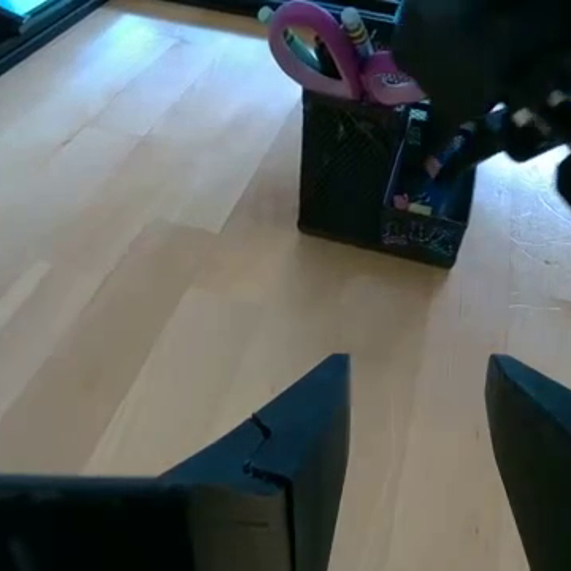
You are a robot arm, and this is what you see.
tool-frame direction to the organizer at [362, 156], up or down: Up
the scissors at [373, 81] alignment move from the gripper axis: Left by 5 mm, up by 65 mm
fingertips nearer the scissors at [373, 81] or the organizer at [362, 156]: The scissors
